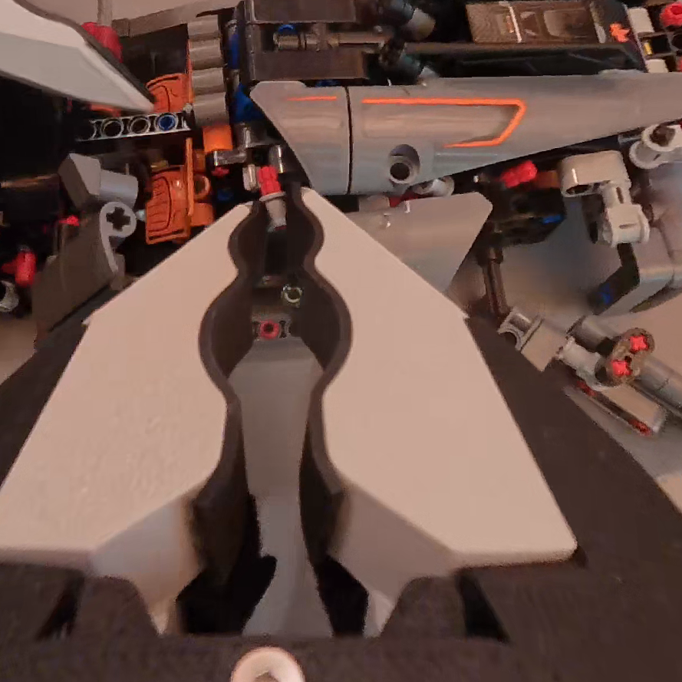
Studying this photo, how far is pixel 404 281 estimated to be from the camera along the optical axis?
0.105 m

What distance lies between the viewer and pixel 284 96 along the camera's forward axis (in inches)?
5.29

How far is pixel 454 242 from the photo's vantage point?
147mm

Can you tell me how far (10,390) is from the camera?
0.079 meters

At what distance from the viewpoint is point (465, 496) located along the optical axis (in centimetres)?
7.4

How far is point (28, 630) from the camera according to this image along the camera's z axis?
0.189 feet

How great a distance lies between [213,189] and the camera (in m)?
0.154

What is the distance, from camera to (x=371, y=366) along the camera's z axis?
3.50 inches

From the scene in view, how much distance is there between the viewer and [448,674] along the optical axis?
56 millimetres
